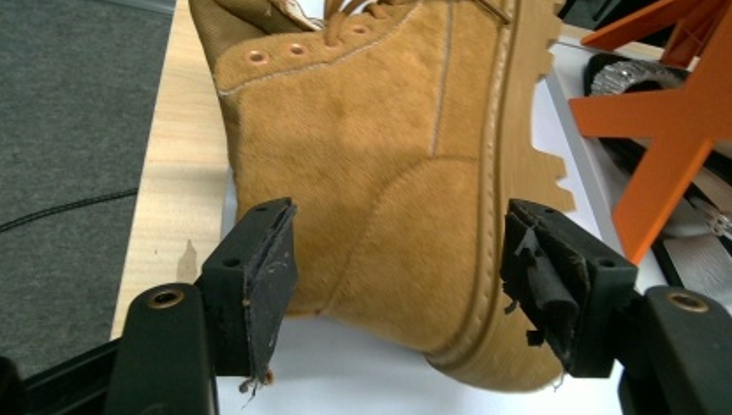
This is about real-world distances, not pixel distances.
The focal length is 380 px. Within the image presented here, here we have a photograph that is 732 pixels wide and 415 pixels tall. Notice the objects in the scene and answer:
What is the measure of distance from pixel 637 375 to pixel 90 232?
88.9cm

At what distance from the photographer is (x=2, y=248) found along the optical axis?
686 mm

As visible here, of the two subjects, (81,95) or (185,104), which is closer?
(185,104)

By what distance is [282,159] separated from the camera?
132mm

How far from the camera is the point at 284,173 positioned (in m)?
0.13

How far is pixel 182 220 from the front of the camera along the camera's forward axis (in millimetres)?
213

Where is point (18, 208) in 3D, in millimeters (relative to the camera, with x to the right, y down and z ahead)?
(-656, 2, 719)

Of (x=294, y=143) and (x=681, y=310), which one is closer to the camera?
(x=681, y=310)

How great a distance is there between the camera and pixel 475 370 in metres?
0.15

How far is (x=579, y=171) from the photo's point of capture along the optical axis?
305 millimetres

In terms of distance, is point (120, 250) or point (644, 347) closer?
point (644, 347)

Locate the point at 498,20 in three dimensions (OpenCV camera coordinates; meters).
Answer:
(0.062, -0.087, 0.177)

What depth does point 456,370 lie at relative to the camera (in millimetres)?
158

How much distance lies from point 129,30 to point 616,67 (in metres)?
1.08

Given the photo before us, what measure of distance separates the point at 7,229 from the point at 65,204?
0.10 m

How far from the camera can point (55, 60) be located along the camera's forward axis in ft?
2.83

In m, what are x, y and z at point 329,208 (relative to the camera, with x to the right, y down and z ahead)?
(-0.013, 0.000, 0.136)

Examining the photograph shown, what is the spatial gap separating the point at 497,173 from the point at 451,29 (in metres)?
0.07

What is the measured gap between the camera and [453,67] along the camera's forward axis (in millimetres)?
162

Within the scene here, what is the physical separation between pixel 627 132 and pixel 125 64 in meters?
1.04

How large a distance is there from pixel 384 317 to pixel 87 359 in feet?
0.34

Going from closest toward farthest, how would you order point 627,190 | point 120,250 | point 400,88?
point 400,88, point 627,190, point 120,250

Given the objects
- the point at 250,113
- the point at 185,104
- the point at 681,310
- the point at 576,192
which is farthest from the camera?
the point at 576,192
